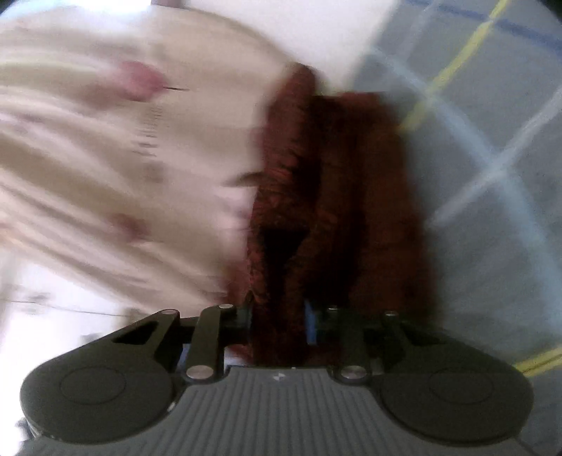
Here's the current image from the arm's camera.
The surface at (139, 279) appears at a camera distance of 31.9 in.
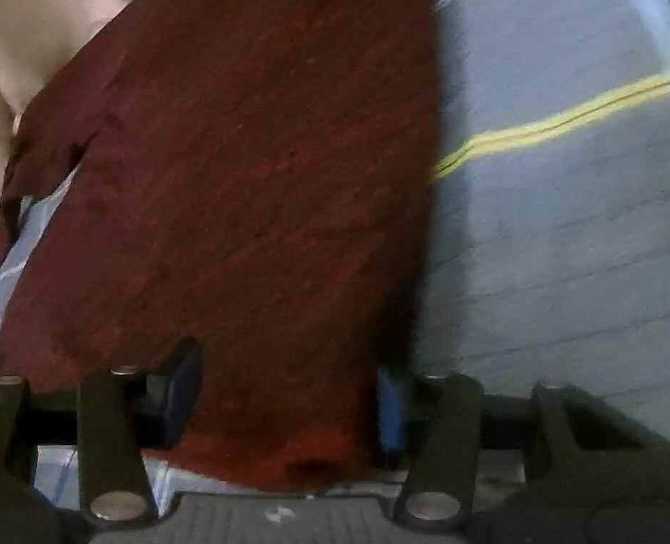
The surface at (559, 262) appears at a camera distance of 7.6 in.
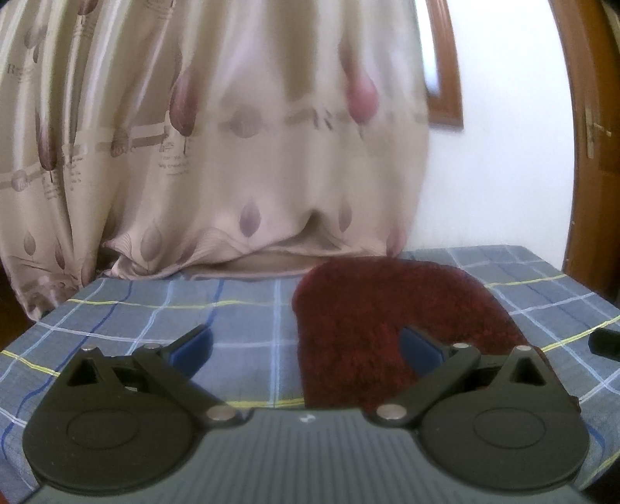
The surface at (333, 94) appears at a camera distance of 20.0 in.
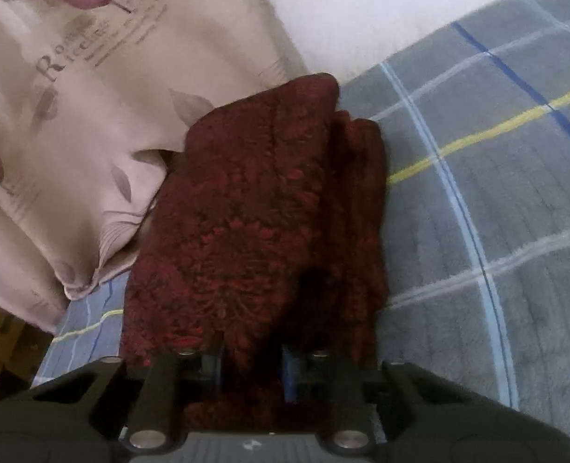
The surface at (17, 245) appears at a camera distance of 25.9 in.
